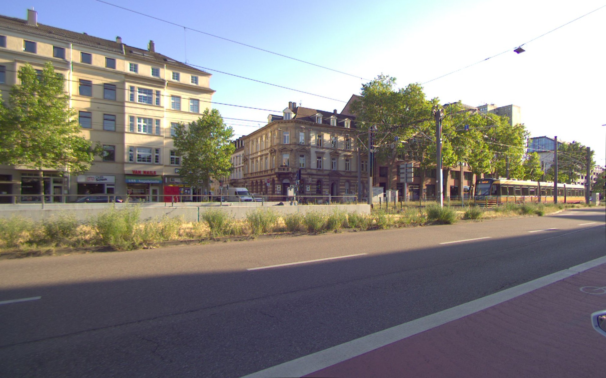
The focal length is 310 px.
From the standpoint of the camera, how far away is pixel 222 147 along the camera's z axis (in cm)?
3451

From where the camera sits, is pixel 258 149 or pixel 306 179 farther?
pixel 258 149

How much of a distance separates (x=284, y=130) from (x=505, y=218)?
3932 centimetres

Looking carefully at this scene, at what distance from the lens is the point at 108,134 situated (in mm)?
35467

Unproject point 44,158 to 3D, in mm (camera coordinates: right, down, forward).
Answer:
(-21981, -2644, 26180)

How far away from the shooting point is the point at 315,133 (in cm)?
5361

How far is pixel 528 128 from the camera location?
66874mm

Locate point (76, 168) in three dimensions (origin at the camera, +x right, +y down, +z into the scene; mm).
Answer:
(-24943, -2343, 33853)

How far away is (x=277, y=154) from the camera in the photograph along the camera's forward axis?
5158 cm

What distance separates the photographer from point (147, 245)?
7.41 meters

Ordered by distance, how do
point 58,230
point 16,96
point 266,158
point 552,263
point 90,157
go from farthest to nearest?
point 266,158, point 16,96, point 90,157, point 58,230, point 552,263

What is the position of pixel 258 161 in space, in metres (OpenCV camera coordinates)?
(-8.99, -5.44, 59.47)

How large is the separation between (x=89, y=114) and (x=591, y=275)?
42246mm

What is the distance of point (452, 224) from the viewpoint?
544 inches

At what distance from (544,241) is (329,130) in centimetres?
4703

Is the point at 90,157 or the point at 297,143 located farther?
the point at 297,143

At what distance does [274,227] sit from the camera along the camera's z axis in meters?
10.0

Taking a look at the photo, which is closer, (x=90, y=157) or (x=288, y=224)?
(x=288, y=224)

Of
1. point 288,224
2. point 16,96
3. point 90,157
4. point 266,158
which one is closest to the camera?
point 288,224

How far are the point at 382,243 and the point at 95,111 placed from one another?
38.0 metres

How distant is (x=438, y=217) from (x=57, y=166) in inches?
1456

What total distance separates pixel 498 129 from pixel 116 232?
69108 mm

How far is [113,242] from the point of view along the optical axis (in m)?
7.29
